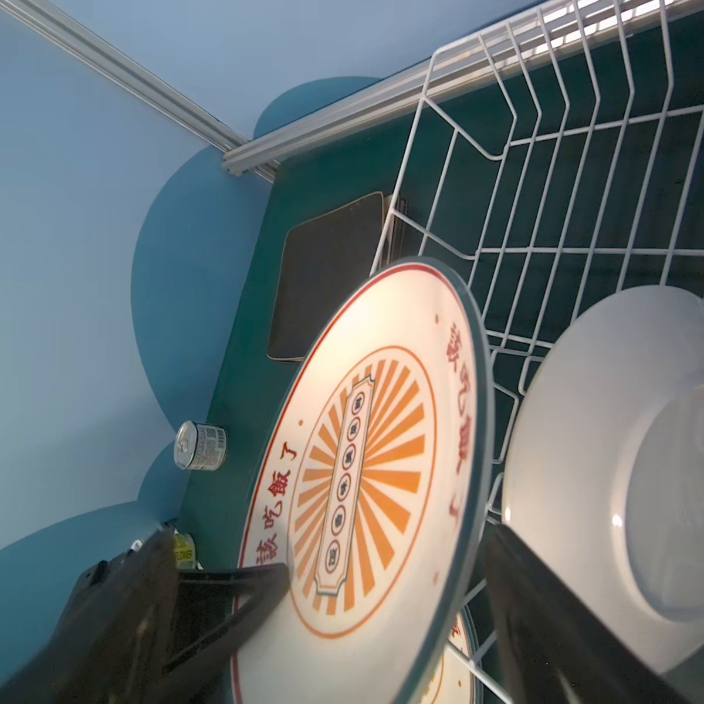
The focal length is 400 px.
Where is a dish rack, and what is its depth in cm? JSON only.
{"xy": [660, 145], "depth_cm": 32.2}
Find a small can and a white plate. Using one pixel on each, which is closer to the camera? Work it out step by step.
Small can: pixel (199, 443), depth ≈ 66.6 cm
White plate: pixel (637, 492), depth ≈ 16.9 cm
Compare the depths: 16.9 < 66.6
Closer to the camera: white plate
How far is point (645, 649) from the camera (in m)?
0.177
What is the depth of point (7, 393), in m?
0.629
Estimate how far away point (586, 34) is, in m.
0.328
